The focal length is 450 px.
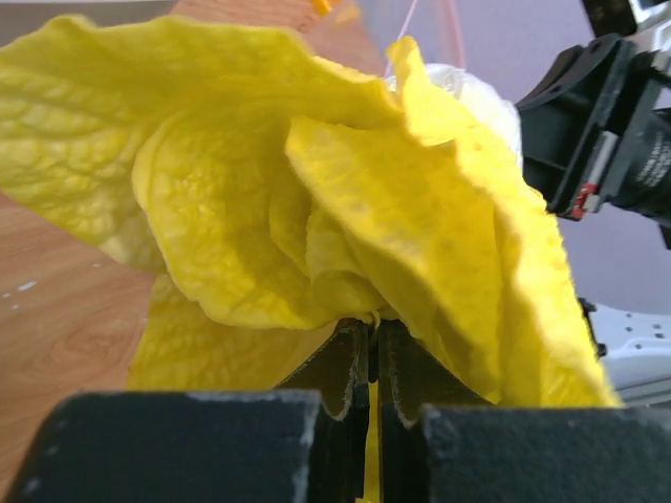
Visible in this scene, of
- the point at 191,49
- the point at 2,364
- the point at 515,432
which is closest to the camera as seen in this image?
the point at 515,432

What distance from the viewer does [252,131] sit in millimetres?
115

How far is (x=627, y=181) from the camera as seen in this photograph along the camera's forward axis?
0.244 meters

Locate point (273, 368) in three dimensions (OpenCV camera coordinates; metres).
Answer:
(-0.017, 0.034, 0.132)

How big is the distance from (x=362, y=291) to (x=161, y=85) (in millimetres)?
66

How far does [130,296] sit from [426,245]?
0.258 metres

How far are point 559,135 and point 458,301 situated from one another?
19.2cm

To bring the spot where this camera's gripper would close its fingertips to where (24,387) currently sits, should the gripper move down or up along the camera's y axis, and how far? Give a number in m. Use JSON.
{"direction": "down", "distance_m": 0.052}

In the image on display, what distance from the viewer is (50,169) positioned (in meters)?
0.108

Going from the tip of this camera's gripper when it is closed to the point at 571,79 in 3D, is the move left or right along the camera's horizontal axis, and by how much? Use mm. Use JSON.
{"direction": "right", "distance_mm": 117}

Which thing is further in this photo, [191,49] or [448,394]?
[191,49]

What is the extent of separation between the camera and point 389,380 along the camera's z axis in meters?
0.082

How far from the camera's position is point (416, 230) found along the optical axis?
3.85 inches

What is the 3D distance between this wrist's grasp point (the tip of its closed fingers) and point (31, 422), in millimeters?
205

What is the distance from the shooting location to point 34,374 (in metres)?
0.254

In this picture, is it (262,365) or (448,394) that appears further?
(262,365)

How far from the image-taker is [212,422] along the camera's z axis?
0.111 ft

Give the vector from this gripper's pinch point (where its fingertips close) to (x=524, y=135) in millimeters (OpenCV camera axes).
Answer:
(91, -83, 92)

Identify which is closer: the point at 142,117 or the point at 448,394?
the point at 448,394

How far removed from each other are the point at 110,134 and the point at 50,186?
1.8 cm

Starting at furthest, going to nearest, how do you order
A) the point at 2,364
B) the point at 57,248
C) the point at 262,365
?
the point at 57,248 → the point at 2,364 → the point at 262,365

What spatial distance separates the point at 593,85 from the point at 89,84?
241mm

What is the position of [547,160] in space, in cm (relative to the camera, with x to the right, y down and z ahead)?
(11.8, -5.1, 24.2)

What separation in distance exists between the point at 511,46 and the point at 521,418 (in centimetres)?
75.0

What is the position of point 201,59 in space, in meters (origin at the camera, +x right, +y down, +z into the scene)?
(-0.027, -0.040, 0.097)

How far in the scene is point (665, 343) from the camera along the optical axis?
0.403m

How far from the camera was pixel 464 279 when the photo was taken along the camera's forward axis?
3.69 inches
